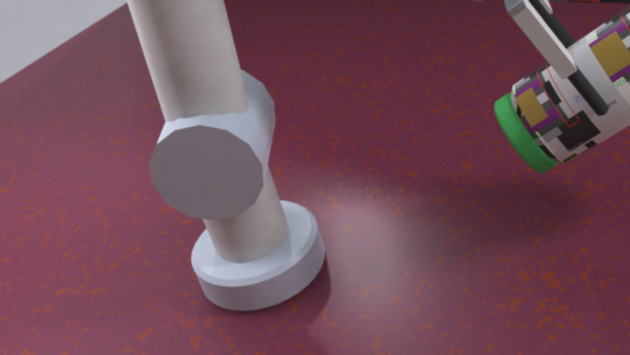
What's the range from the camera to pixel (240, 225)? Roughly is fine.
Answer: 64 centimeters
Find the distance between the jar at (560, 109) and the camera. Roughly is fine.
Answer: 57 centimeters
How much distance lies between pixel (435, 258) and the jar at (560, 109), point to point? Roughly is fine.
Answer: 16 centimeters
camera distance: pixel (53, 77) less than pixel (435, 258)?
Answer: Nope
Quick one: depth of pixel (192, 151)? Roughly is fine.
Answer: 58 centimeters
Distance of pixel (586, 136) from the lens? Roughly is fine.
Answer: 57 centimeters
